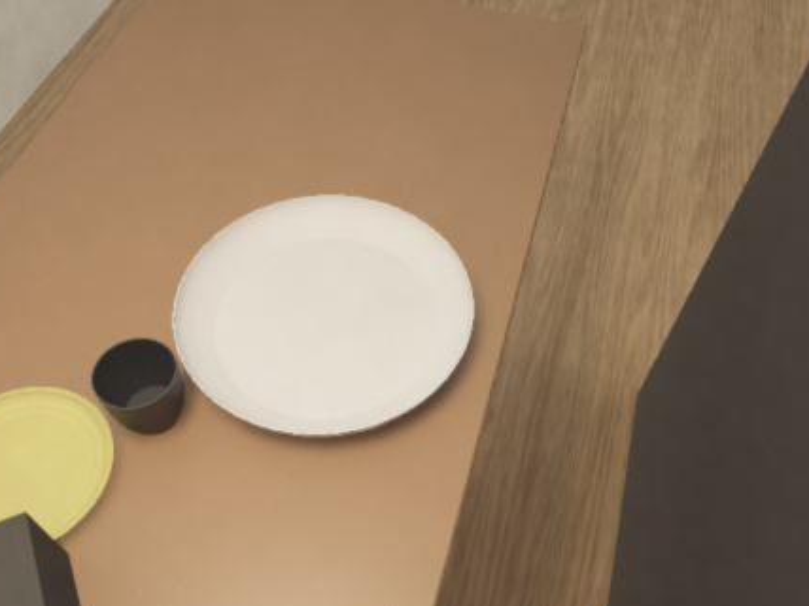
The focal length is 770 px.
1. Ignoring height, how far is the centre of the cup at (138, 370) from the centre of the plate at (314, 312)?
approximately 16.0 centimetres
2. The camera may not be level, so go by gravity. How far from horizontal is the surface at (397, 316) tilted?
approximately 0 degrees
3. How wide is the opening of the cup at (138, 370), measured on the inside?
approximately 6.1 centimetres
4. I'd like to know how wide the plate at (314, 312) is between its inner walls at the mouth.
approximately 24.7 centimetres
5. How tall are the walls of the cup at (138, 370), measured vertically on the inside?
approximately 5.5 centimetres
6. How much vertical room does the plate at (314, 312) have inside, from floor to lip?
approximately 2.7 centimetres
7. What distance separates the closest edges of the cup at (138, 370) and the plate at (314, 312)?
approximately 0.6 centimetres
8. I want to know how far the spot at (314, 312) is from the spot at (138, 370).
approximately 15.4 centimetres
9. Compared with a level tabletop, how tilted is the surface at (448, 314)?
approximately 30 degrees
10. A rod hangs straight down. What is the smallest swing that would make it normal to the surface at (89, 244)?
approximately 0 degrees
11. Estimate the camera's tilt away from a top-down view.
approximately 38 degrees
